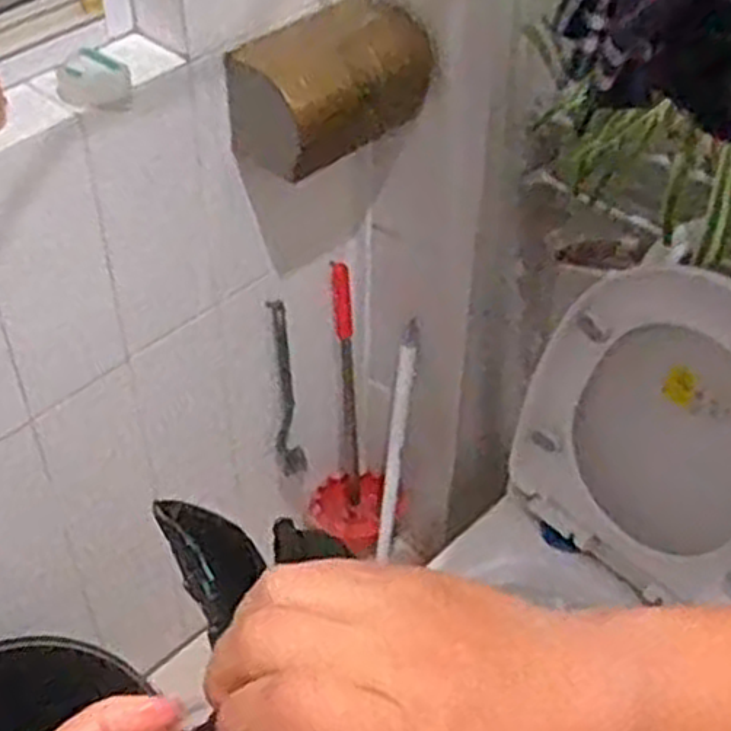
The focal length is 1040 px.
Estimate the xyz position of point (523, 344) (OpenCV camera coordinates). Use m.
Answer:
(0.227, -0.030, 1.529)

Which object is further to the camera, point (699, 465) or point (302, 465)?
point (302, 465)

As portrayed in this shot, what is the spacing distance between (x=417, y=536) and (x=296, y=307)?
477mm

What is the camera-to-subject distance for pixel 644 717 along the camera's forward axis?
0.318m

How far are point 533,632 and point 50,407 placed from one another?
3.167 feet

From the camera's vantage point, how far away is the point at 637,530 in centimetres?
129.6

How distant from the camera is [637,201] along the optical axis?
1.245 metres

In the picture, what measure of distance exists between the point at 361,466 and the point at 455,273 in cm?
39.2

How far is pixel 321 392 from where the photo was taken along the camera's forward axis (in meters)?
1.583

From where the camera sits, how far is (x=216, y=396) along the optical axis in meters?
1.501

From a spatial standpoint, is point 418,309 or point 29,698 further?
point 418,309

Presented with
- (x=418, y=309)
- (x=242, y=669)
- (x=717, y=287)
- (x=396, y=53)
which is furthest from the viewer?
(x=418, y=309)

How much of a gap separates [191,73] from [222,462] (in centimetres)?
65.1

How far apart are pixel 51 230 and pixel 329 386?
61.1 centimetres

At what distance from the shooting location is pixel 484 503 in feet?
5.513

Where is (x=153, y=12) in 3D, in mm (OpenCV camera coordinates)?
(-226, -376, 1098)

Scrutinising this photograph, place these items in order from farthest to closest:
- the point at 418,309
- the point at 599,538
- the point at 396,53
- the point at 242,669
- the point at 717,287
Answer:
the point at 418,309 > the point at 599,538 > the point at 396,53 > the point at 717,287 > the point at 242,669

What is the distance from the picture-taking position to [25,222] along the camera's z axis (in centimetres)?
103.8

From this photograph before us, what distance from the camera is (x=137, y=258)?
3.907ft

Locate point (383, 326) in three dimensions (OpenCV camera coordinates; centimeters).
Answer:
(2.5, -5.6, 153.8)

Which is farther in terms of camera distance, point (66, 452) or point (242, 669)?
point (66, 452)

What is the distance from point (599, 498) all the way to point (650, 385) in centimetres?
16.8

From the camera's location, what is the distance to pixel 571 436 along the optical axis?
1.273 m
